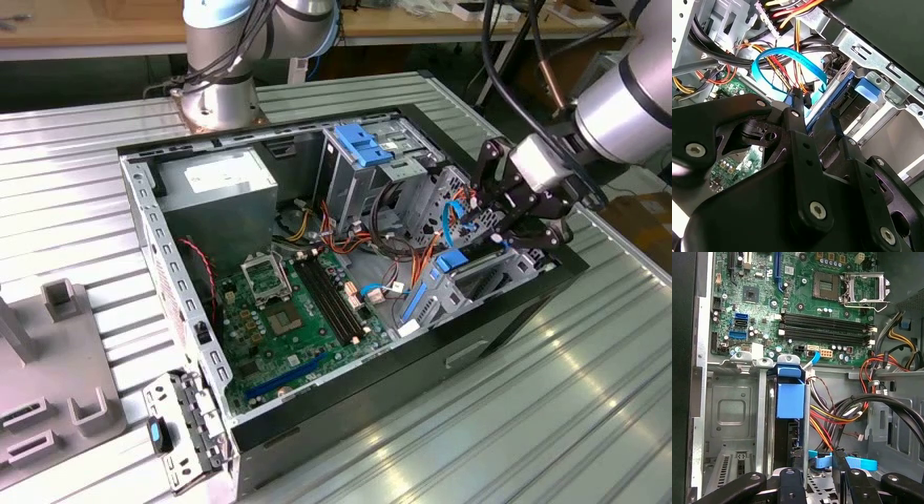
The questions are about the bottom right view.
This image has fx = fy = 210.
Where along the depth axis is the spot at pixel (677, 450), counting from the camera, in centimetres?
12.5 cm
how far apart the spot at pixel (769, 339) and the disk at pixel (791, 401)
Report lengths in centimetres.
15.9 cm
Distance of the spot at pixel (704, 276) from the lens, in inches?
5.3 in
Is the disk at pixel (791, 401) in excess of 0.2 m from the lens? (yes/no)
no
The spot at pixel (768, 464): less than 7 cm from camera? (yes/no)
no
